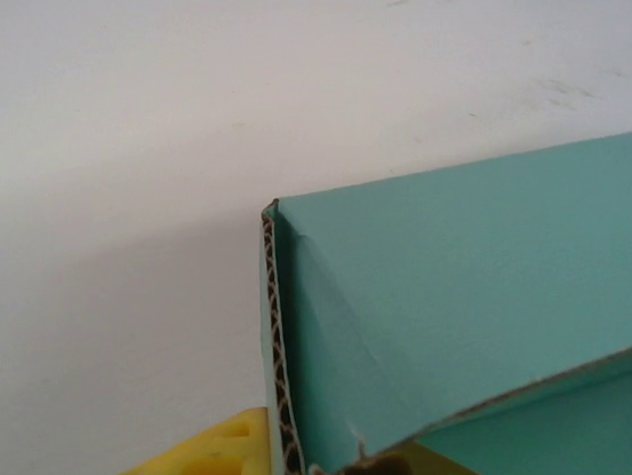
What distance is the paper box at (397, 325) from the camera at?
Around 8.2 cm
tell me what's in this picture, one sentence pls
A close-up of the corner of a teal corrugated cardboard box on a white surface, with part of a yellow gripper at the bottom edge.
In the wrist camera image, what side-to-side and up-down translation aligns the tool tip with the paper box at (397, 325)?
2.0 cm to the right, then 2.7 cm up
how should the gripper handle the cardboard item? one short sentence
Pinch a wall gently so the corrugated cardboard doesn't crush.
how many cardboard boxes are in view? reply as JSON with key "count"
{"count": 1}
